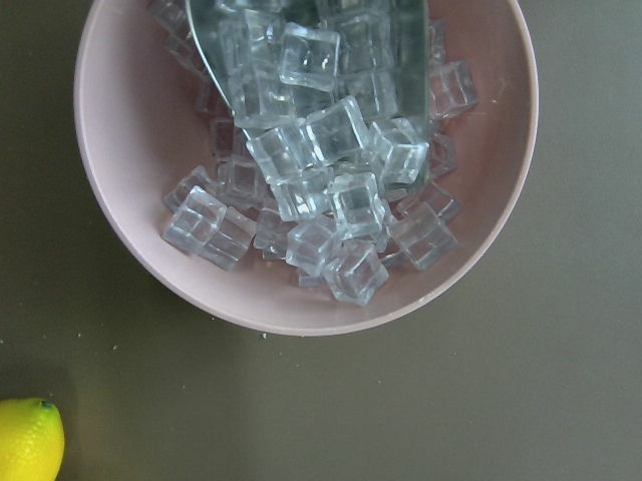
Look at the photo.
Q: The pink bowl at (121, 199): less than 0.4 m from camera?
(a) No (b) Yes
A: b
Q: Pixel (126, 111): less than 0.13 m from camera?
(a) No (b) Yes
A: a
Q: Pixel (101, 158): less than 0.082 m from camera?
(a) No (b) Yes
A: a
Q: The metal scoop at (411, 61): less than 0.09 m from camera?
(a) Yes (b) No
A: b
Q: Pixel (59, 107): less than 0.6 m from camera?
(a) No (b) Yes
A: b
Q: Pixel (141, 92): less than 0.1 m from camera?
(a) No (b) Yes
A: a
